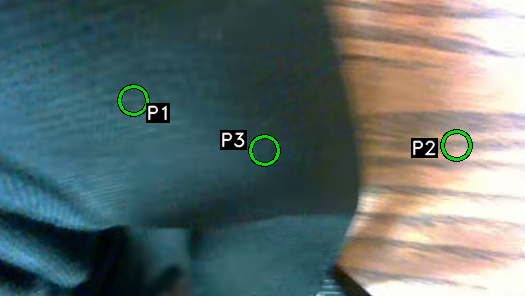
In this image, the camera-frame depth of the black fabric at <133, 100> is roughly 7 cm.
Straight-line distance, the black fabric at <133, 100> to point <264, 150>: 3 cm.
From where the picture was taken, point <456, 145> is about 7 cm away.
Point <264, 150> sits 7 cm from the camera.
